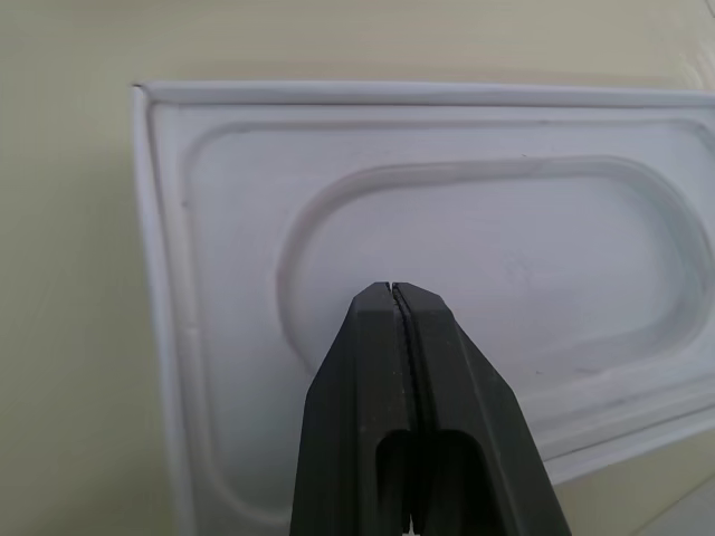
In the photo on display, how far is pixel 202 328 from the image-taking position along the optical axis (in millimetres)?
88

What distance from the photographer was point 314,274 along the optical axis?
102mm

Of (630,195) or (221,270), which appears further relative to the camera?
(630,195)

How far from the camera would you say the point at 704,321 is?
0.13 meters

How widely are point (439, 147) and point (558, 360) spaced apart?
63mm

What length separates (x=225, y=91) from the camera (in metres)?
0.10

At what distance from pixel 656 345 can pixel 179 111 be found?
0.14 m

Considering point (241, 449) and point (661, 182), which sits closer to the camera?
point (241, 449)

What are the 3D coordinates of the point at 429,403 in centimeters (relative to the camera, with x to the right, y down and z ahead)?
(1.1, 1.9, 6.1)

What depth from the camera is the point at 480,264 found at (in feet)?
0.38

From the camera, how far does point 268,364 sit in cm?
9.0

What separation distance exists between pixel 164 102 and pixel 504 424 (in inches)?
3.51

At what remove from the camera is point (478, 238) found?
11.8cm

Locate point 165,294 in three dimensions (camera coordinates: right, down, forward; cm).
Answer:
(-3.6, 0.5, 8.6)

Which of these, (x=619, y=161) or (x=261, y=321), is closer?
(x=261, y=321)

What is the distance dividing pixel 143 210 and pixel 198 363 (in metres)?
0.03

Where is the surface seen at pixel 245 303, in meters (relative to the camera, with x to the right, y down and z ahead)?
(-0.022, 0.008, 0.093)

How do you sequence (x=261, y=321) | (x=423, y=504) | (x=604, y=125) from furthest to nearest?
(x=604, y=125) → (x=261, y=321) → (x=423, y=504)

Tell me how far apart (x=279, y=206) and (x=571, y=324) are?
0.273 ft

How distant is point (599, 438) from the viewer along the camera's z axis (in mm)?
108

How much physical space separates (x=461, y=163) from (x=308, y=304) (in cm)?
5.6

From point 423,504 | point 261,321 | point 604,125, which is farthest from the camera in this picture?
point 604,125

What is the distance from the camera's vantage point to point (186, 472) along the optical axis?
80 mm
